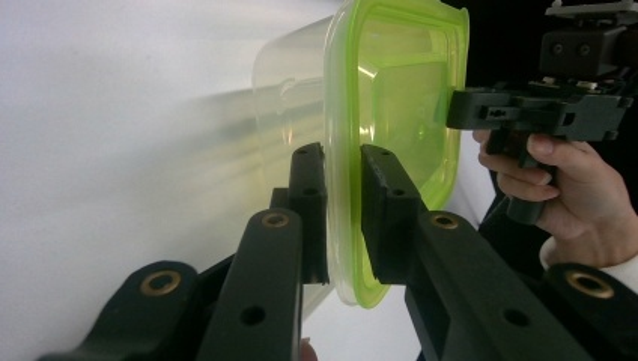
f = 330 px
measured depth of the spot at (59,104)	10 centimetres
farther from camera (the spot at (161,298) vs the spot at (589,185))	the spot at (589,185)
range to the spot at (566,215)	27 centimetres
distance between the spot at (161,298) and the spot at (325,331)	13 centimetres
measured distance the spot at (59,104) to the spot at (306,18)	15 centimetres
